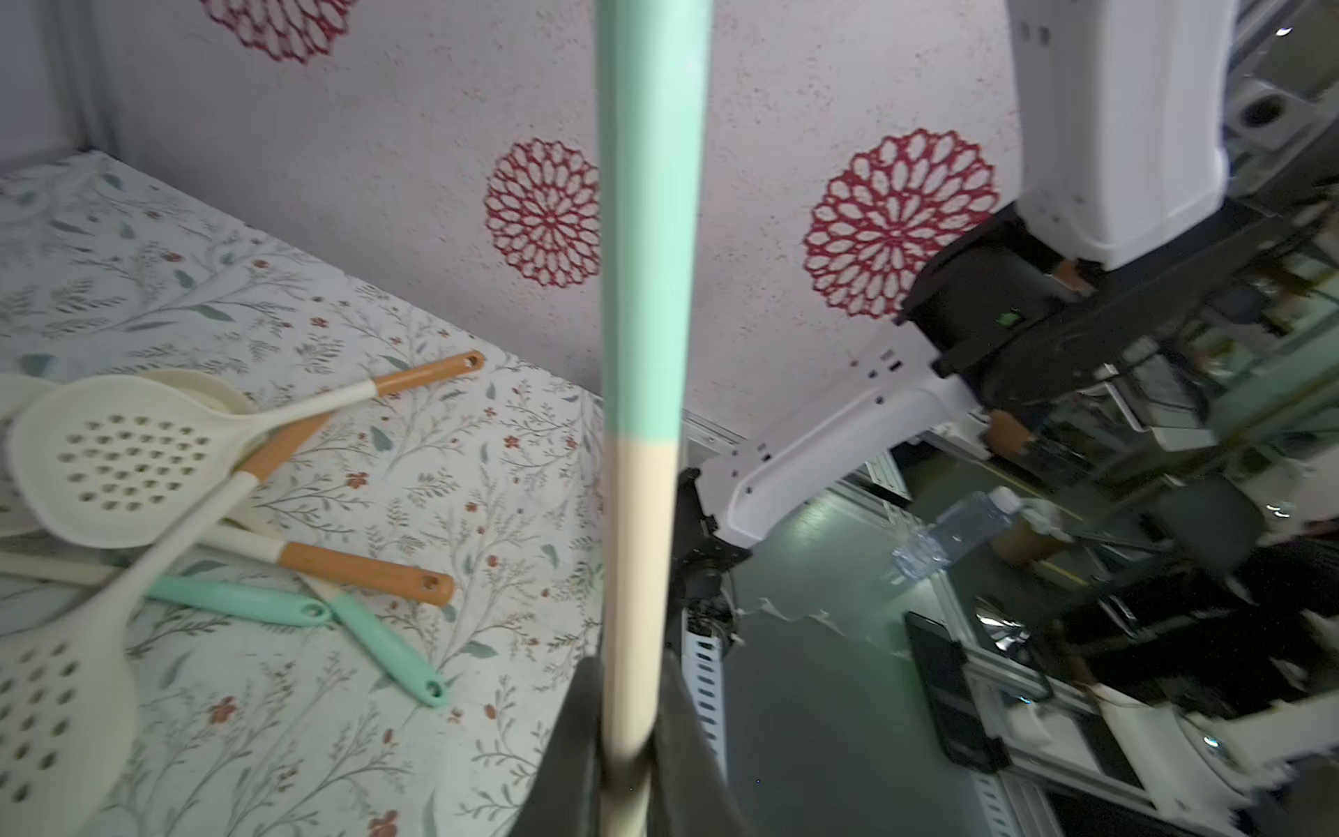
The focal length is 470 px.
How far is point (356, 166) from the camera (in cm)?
57.1
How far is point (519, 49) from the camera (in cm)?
48.7
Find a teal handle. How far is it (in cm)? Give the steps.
Location: (392, 652)
Edge pixels: (336, 596), (444, 704)
Size in pixels = √((444 − 336)² + (704 − 596)²) = 153 px
Real size ≈ 11.3 cm
Depth = focal length × real size / size in pixels = 470 × 11.3 / 153 = 34.7 cm
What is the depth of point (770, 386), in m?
0.709
